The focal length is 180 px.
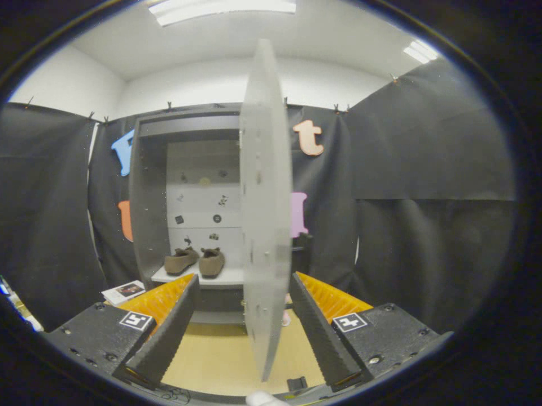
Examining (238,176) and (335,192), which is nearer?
(238,176)

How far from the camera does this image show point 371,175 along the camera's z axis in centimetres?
99.8

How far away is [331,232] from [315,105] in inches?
39.59

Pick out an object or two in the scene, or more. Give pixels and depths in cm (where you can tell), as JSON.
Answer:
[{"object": "floor", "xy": [215, 355]}, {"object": "cabinet", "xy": [148, 203], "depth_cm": 56.1}, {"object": "booklet", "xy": [123, 291], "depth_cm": 57.4}, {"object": "door", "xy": [265, 214]}]

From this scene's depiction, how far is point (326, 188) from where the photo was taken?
3.600 ft

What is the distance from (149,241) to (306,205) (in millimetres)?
853

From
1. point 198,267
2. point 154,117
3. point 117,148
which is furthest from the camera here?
point 117,148

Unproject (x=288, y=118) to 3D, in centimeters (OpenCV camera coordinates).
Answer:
(13.8, -64.2, 108.2)

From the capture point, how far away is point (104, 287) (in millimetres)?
725

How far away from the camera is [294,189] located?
107.5cm

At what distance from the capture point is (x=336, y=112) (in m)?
1.11

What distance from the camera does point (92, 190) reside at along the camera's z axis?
79.0cm

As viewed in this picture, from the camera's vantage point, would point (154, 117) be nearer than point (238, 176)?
Yes

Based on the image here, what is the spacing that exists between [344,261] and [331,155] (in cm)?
79.6

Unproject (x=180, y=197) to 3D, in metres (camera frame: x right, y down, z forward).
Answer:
(-0.389, -0.028, 0.722)

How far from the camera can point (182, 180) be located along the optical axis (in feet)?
2.38

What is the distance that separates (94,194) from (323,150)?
62.77 inches

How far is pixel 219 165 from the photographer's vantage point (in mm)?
759
